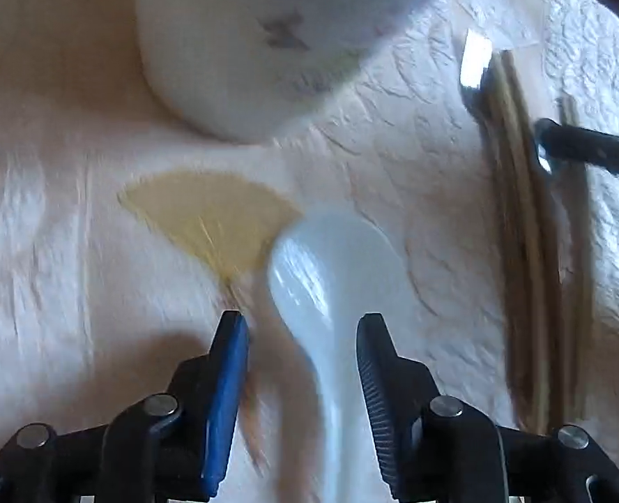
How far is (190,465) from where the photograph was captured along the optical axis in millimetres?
70

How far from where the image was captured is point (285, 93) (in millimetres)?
140

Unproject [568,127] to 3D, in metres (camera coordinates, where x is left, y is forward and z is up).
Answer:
(-0.153, 0.213, 0.071)

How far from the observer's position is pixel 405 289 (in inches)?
6.69

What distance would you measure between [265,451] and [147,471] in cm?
7.3

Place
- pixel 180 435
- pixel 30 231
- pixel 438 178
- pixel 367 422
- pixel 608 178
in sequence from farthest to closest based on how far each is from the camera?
pixel 608 178
pixel 438 178
pixel 367 422
pixel 30 231
pixel 180 435

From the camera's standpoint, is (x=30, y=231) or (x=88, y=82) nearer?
(x=30, y=231)

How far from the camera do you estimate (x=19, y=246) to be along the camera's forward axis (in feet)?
0.396

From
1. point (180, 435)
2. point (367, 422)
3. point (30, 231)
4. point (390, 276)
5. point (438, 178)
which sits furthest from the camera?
point (438, 178)

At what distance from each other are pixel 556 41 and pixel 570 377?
9.94 inches

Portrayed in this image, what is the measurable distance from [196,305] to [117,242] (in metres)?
0.035

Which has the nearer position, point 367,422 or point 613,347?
point 367,422

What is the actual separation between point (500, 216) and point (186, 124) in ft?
0.512

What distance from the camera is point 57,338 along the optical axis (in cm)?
11.7

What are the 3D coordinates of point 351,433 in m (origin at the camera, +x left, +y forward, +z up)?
(-0.015, 0.142, -0.064)

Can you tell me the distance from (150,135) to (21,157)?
5.1cm

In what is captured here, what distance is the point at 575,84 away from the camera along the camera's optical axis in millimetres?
284

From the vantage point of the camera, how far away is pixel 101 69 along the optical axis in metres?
0.150

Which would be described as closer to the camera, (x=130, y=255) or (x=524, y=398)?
(x=130, y=255)

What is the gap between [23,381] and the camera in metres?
0.108

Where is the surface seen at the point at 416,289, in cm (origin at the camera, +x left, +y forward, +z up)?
(-4.4, 17.2, -1.6)

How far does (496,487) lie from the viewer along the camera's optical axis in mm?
59

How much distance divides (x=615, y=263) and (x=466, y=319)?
151 mm
